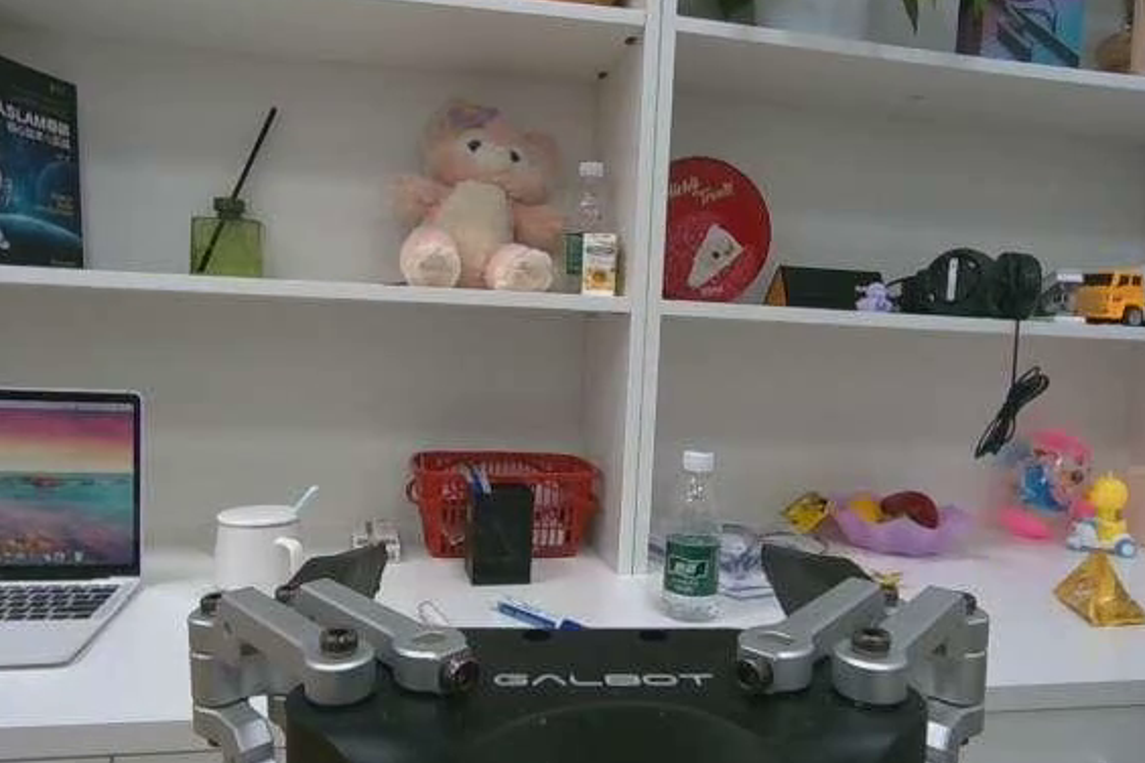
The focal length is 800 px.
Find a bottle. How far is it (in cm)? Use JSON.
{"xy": [693, 548], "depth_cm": 82.4}
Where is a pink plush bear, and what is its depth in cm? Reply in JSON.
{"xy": [486, 224], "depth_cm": 104.2}
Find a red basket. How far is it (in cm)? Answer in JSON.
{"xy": [561, 481], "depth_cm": 103.0}
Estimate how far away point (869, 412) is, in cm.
129.2
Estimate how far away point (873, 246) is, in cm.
127.8
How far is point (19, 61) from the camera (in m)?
1.040
